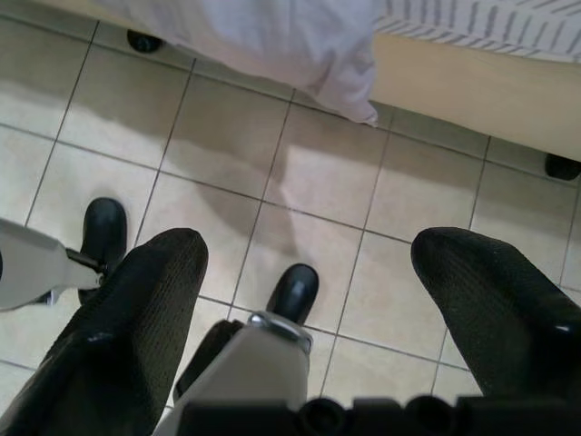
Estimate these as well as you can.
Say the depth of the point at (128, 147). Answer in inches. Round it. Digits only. 25
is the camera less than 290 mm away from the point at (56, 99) Nope.
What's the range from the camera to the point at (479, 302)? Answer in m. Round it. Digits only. 0.07
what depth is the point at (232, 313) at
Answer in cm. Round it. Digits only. 63
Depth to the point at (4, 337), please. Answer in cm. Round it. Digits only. 62
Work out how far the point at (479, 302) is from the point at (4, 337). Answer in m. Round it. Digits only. 0.78
